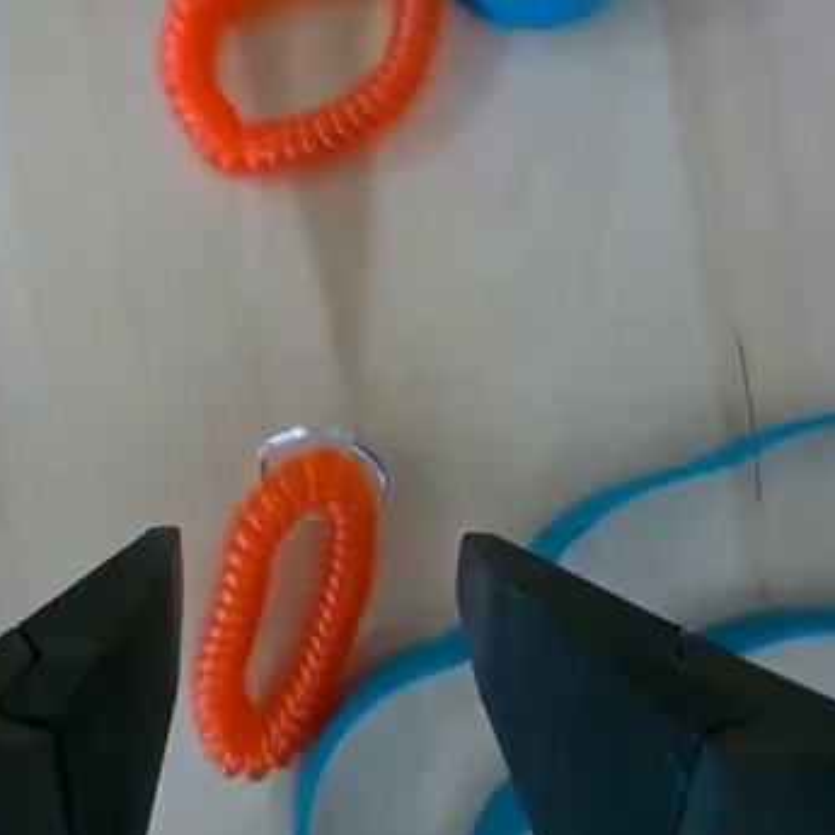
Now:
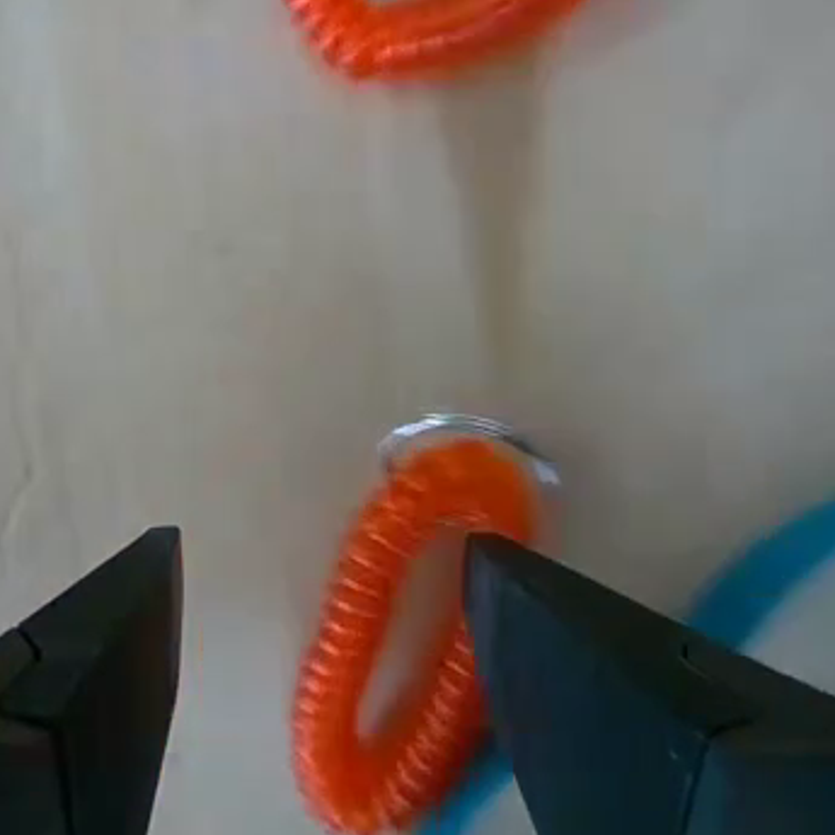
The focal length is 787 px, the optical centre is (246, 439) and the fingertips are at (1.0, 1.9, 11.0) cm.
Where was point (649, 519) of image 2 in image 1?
[463, 505]
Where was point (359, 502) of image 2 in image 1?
[242, 498]
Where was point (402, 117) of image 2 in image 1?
[268, 205]
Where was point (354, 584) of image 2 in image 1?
[240, 565]
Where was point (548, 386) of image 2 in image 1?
[382, 404]
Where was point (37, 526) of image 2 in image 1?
out of view
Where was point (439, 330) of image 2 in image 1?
[299, 363]
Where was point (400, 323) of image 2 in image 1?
[269, 357]
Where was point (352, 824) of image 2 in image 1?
[245, 766]
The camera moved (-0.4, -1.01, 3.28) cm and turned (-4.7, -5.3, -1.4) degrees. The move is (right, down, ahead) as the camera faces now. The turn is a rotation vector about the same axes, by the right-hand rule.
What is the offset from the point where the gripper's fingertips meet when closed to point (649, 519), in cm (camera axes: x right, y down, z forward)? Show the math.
In image 1: (463, 505)
Lens distortion: small
With the camera's turn undone = (463, 505) rotated by (4.7, 5.3, 1.4) degrees = (542, 448)
Parallax in x = 542 - 649 = -107 px
Pixels from centre = 542 - 246 = 296 px
Depth = (focal length × move right - pixels from centre × move ahead) / parallax = (787 × (-0.4) - 296 × 3.28) / (-107) = (-314.8 - 970.88) / (-107) = -1285.68 / (-107) = 12.0 cm
Right of the camera = (x - centre x) × depth / focal length = (649 - 246) × 12.0 / 787 = 6.1 cm
Down from the camera = (y - centre y) × depth / focal length = (519 - 439) × 12.0 / 787 = 1.2 cm
Offset = (right, down, depth) - fingertips = (6.1, 1.2, 12.0) - (1.0, 1.9, 11.0) = (5.1, -0.7, 1.0) cm
Between the fingers? no
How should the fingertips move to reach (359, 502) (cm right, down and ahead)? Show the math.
In image 1: (242, 498)
Lens distortion: small
With the camera's turn undone = (242, 498) rotated by (4.7, 5.3, 1.4) degrees = (314, 434)
Parallax in y = 434 - 502 = -68 px
Pixels from centre = 434 - 439 = -5 px
Depth = (focal length × move down - pixels from centre × move ahead) / parallax = (787 × (-1.01) - (-5) × 3.28) / (-68) = (-794.87 - (-16.4)) / (-68) = -778.47 / (-68) = 11.4 cm
Right of the camera = (x - centre x) × depth / focal length = (359 - 246) × 11.4 / 787 = 1.6 cm
Down from the camera = (y - centre y) × depth / focal length = (502 - 439) × 11.4 / 787 = 0.9 cm
Offset = (right, down, depth) - fingertips = (1.6, 0.9, 11.4) - (1.0, 1.9, 11.0) = (0.6, -1.0, 0.4) cm
Between the fingers? maybe
